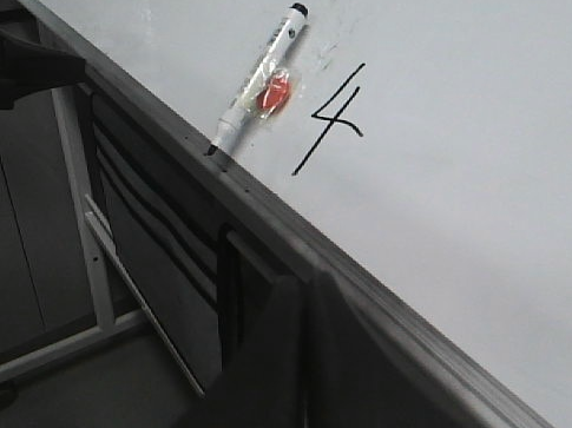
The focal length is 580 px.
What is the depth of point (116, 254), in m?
0.964
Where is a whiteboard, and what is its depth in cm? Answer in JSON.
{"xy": [505, 191], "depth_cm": 28.8}
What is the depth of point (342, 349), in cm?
8.3
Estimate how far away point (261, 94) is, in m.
0.406
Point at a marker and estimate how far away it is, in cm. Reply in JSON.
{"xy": [243, 107], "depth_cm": 40.5}
